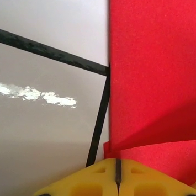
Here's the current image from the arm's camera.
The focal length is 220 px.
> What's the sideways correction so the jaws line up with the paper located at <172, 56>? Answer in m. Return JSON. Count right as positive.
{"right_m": 0.027}
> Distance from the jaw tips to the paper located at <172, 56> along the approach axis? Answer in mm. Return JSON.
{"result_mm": 39}
